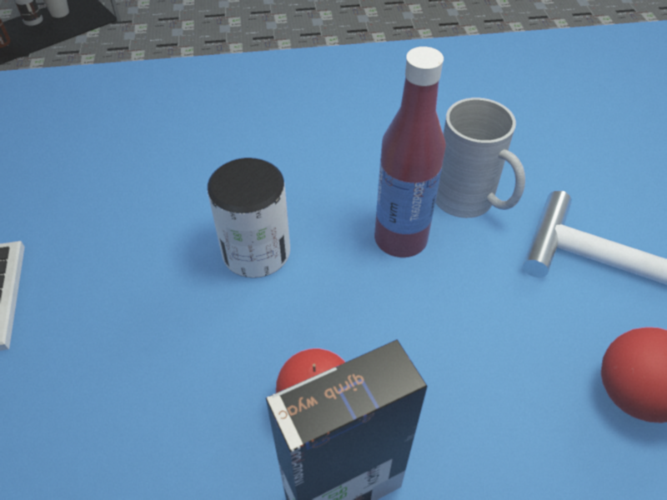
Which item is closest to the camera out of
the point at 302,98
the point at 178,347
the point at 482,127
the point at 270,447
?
the point at 270,447

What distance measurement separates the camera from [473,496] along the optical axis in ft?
1.697

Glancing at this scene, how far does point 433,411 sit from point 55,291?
0.403 meters

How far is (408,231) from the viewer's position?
25.16 inches

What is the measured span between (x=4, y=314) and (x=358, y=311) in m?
0.350

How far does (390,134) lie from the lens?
56.8 cm

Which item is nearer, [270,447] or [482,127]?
[270,447]

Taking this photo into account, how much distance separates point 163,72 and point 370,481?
65.3 cm

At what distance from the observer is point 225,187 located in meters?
0.588

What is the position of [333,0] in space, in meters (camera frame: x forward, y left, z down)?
(2.138, 0.001, -0.860)

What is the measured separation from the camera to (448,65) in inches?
35.15

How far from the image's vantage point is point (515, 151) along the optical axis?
780mm

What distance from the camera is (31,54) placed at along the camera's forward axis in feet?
6.366

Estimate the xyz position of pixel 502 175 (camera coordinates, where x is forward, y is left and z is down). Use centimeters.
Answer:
(75.3, -20.5, -9.1)

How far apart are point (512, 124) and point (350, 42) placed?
1449 mm

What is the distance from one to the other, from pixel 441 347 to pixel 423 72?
0.261m

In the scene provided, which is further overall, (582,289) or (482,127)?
(482,127)

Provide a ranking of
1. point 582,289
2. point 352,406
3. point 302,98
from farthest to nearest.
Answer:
1. point 302,98
2. point 582,289
3. point 352,406

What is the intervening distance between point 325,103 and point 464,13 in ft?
4.768

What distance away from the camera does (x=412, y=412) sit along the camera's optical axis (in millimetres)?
395

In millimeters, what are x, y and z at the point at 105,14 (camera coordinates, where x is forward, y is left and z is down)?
(2072, 761, -786)

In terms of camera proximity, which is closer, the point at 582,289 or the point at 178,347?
the point at 178,347

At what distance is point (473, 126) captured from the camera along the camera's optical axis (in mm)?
692
